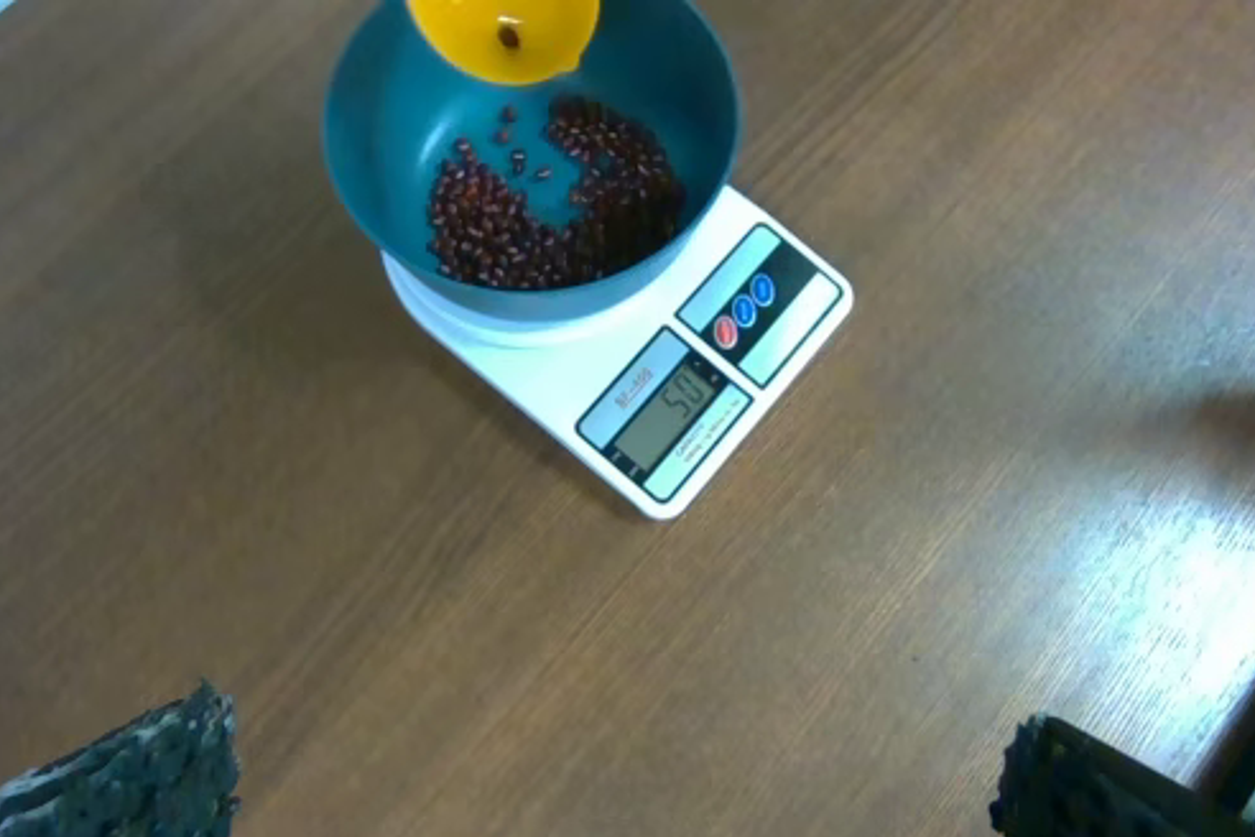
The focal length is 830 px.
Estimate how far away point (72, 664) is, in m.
0.375
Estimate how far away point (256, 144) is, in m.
0.449
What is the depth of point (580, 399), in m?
0.387
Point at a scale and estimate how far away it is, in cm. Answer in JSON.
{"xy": [649, 381], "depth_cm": 39.1}
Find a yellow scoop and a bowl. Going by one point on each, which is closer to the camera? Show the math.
Yellow scoop: at (513, 39), depth ≈ 28.9 cm
Bowl: at (406, 103), depth ≈ 37.8 cm
Comparison: 28.9 < 37.8
Closer to the camera: yellow scoop
